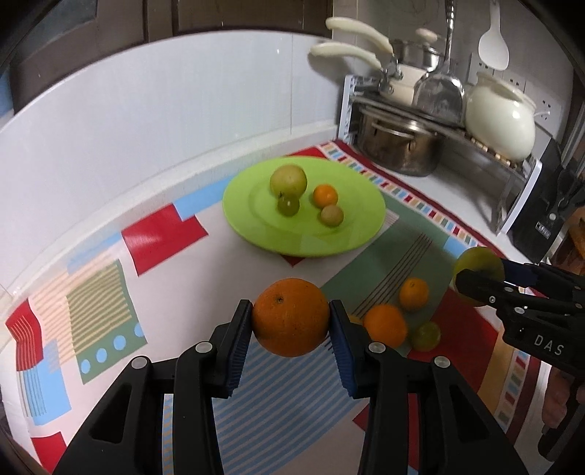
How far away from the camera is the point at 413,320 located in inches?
7.62

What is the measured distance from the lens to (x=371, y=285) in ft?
0.73

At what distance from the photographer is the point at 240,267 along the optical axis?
23.7 centimetres

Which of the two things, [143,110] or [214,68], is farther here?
[214,68]

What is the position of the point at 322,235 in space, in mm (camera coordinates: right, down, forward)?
(38, -14, 258)

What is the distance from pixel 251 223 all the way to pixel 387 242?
169 mm

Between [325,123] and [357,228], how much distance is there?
30.0cm

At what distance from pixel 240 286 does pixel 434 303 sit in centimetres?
21.0

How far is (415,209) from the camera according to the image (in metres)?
0.31

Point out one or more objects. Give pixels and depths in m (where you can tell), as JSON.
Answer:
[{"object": "small green fruit", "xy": [426, 335], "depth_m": 0.160}, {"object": "large green fruit", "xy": [288, 180], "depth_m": 0.279}, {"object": "cream pot", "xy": [501, 117]}, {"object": "black appliance", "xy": [548, 219]}, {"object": "colourful patterned mat", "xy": [165, 234], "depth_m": 0.263}, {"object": "green plate", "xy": [351, 234], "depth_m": 0.254}]

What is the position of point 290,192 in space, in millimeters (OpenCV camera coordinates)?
(1, -71, 283)

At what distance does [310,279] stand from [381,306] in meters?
0.08

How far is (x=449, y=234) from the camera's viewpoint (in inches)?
10.93

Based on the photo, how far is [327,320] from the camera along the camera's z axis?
104 millimetres

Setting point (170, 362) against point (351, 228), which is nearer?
point (170, 362)

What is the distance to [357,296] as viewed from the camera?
0.21 meters

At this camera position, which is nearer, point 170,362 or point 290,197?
point 170,362

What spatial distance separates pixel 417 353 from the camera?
0.17m
